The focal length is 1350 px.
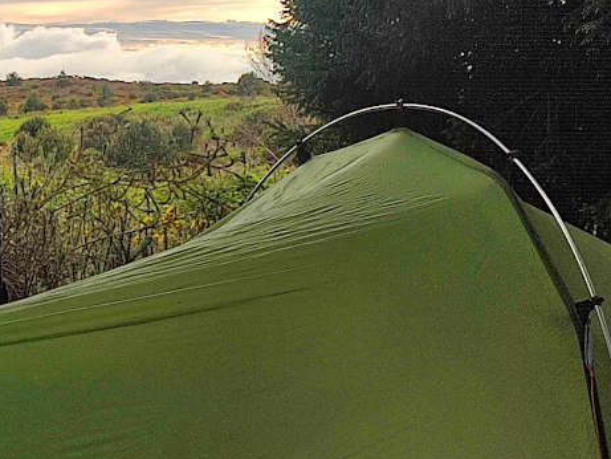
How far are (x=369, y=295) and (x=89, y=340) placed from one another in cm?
69

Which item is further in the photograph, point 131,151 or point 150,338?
point 131,151

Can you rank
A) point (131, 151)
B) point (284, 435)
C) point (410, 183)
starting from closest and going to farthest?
point (284, 435) < point (410, 183) < point (131, 151)

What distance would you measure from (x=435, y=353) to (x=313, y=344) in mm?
287

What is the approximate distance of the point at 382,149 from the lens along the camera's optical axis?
3904 millimetres

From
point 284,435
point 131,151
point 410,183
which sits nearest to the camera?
point 284,435

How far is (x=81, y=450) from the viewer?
3.03m

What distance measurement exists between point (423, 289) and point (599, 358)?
1.43 ft

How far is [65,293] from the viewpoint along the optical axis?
11.0 ft

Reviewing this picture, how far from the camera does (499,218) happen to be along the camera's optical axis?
3.53 meters

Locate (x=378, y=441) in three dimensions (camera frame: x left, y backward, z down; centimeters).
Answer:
(-16, -311, 48)

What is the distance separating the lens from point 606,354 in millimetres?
3330

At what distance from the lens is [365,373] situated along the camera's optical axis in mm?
3199

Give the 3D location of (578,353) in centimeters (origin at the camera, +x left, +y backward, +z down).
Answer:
(-63, -331, 30)

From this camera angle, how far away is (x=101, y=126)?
11.1 metres

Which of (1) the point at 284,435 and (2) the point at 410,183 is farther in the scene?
(2) the point at 410,183

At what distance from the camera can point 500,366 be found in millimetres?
3259

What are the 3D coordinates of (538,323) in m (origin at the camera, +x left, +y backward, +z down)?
(-0.55, -3.35, 0.23)

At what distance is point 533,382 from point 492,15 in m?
5.33

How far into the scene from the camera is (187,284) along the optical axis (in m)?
3.32

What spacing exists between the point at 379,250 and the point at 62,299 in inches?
31.3

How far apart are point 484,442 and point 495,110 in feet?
17.8
